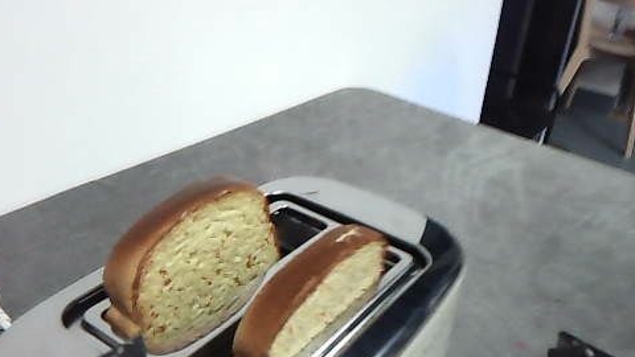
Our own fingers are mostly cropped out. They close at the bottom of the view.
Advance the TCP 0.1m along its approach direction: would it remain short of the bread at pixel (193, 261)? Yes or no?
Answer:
Yes
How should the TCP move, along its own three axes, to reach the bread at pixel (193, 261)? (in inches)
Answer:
Left by 3in; down by 2in; forward by 6in
